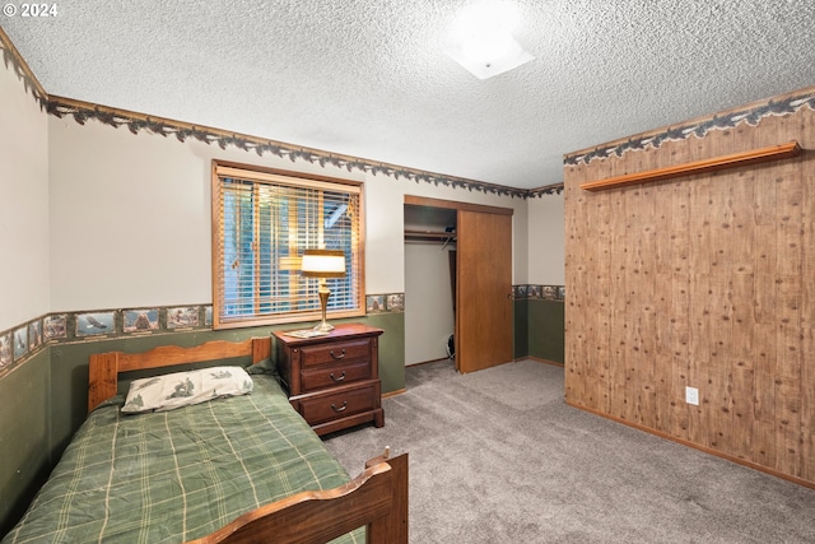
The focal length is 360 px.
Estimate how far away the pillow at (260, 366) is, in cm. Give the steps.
Endpoints: (245, 368), (276, 367)
Actual size ≈ 23.8 cm
Apparent size = √((276 − 245)² + (368 − 367)²) = 31 px
Depth = focal length × actual size ÷ apparent size = 360 × 23.8 ÷ 31 = 276.4 cm
